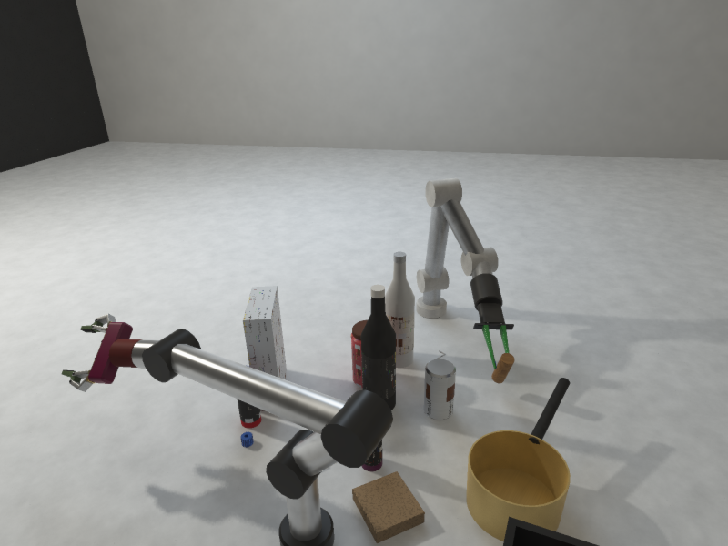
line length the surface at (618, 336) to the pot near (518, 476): 0.63 m
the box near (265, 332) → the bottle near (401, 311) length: 0.34 m
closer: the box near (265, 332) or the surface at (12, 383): The box near (265, 332)
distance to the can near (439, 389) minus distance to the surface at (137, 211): -1.42 m
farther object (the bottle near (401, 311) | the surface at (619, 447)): The bottle near (401, 311)
